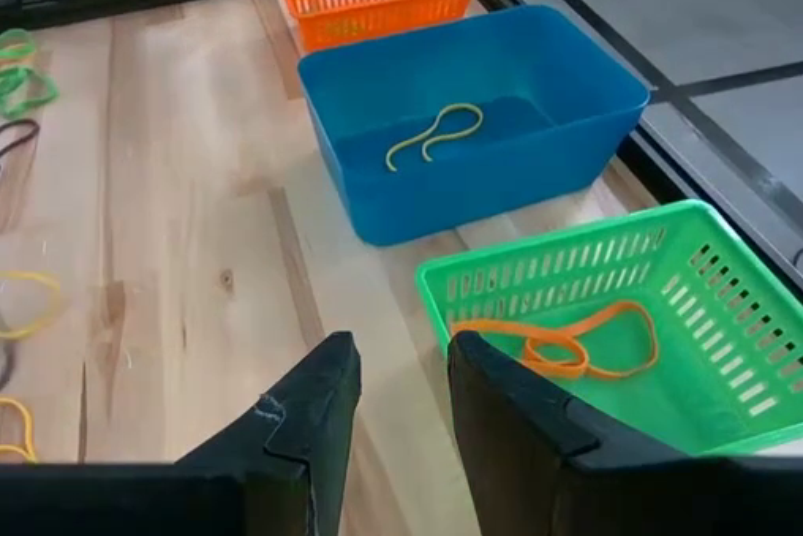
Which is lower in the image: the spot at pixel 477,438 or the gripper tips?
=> the spot at pixel 477,438
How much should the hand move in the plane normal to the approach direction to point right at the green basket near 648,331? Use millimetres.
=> 138 millimeters right / 68 millimeters down
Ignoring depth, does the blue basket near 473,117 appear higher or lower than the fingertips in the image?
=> higher
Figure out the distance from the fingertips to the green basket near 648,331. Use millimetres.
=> 209 millimeters
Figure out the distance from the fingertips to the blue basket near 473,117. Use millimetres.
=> 314 millimeters
